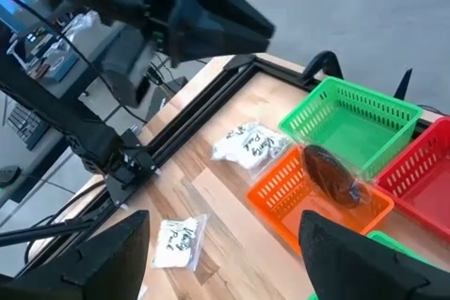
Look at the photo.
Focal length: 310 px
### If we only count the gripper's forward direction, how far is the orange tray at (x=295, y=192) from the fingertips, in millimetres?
Depth-wise, along the approach, the orange tray at (x=295, y=192) lies in front of the fingers by 318 mm.

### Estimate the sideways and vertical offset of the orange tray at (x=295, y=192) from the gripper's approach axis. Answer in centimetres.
In the end effector's frame, pointing the fingers straight at the orange tray at (x=295, y=192) calls for a shift of 13.7 cm right and 13.5 cm down.

